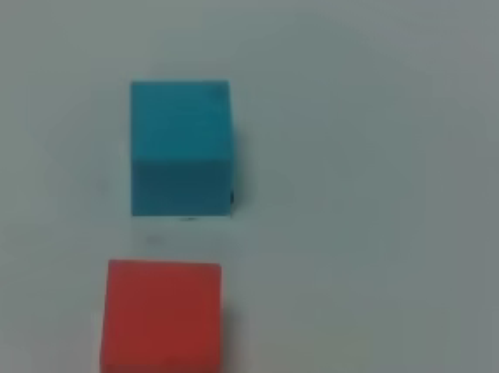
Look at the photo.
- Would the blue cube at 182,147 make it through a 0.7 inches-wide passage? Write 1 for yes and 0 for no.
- 0
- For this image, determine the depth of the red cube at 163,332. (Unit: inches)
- About 14.3 inches.
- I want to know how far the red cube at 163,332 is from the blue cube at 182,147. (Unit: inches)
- About 3.2 inches.
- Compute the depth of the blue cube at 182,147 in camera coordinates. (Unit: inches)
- Maybe 16.2 inches.
